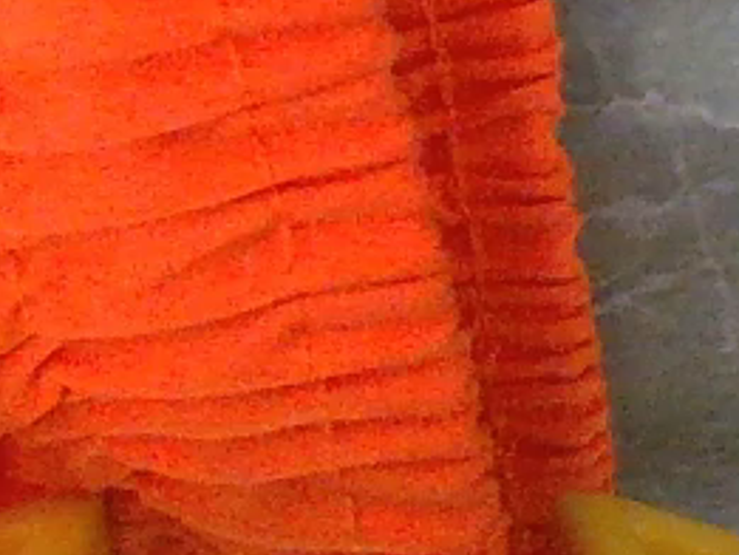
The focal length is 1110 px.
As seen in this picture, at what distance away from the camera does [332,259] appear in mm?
75

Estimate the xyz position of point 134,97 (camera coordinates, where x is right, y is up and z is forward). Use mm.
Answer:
(-15, 12, 69)

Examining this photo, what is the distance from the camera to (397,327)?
7.7 cm

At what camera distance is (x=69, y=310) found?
77 mm

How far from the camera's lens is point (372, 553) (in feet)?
0.274

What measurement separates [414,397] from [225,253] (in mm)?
16

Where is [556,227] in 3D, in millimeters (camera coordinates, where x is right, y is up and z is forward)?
(15, 4, 92)

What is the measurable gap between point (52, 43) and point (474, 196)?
0.038 meters

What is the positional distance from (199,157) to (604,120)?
1.57 inches

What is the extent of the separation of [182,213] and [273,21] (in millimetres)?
14

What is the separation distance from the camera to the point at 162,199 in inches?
2.85

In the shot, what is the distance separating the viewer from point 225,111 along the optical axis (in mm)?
70

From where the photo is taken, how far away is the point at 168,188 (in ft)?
0.237

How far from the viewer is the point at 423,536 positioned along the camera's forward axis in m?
0.082

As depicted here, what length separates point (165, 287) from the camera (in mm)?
76

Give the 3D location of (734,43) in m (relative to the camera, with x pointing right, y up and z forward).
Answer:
(0.031, 0.020, 0.092)
